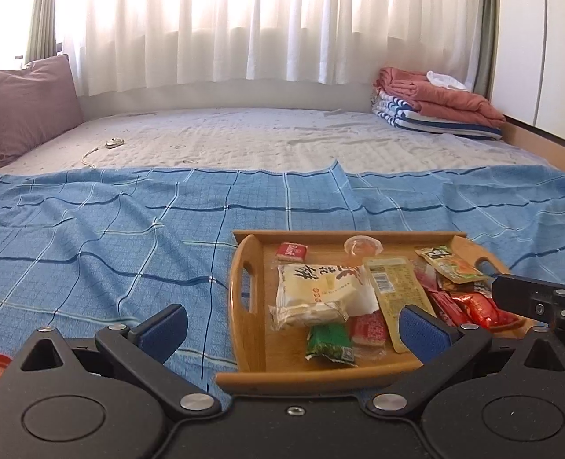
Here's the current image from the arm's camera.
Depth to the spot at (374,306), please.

32.2 centimetres.

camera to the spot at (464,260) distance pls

43.5 centimetres.

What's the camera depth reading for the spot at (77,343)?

8.2 centimetres.

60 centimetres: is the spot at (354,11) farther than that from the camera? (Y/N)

Y.

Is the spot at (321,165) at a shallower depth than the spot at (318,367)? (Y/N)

N.

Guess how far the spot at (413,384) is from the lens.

6.4 centimetres.

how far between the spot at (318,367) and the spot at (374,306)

8.5 centimetres.

